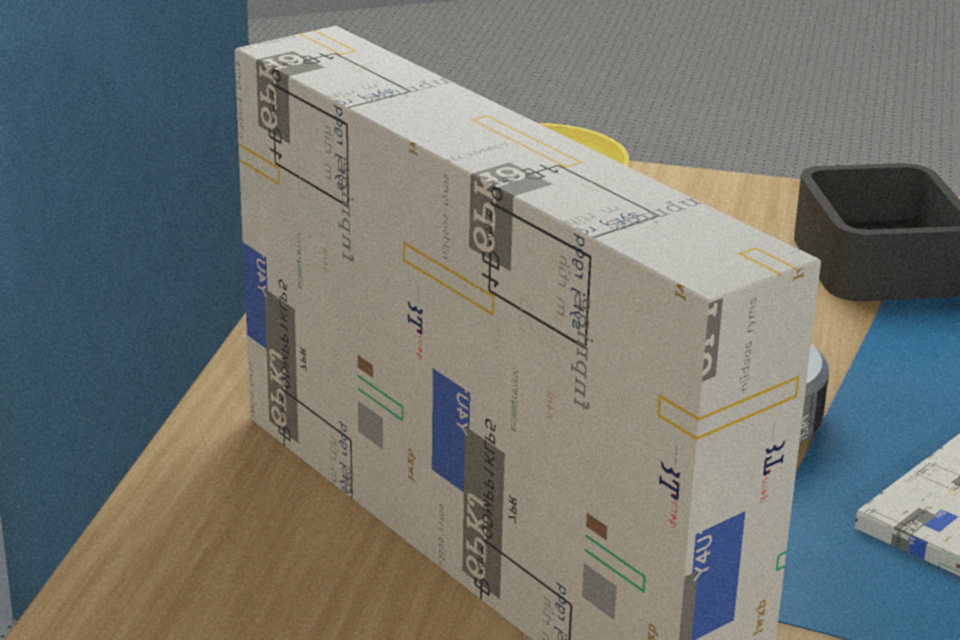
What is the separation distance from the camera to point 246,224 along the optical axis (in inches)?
35.56

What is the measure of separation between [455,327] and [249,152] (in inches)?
6.39

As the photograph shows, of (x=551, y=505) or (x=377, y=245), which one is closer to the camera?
(x=551, y=505)

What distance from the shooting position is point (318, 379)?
889 mm

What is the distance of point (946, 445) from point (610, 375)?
0.293m

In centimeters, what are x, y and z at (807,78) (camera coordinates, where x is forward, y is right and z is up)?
(405.8, 71.1, 52.4)

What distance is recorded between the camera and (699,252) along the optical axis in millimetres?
683

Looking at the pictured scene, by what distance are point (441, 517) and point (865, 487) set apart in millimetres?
220

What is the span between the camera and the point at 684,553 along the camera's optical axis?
27.55 inches

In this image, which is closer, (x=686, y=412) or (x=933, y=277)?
(x=686, y=412)

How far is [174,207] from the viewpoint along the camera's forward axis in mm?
2583

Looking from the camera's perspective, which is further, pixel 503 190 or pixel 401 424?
pixel 401 424

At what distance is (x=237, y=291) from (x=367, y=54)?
81.22 inches

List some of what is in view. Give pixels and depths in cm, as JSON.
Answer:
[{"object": "tray", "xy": [880, 251], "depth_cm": 107.5}]

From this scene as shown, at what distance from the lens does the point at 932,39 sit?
14.114ft

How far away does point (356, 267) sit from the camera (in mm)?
832

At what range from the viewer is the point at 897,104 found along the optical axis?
12.899 feet

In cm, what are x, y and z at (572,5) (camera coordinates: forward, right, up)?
(446.3, 22.1, 75.1)
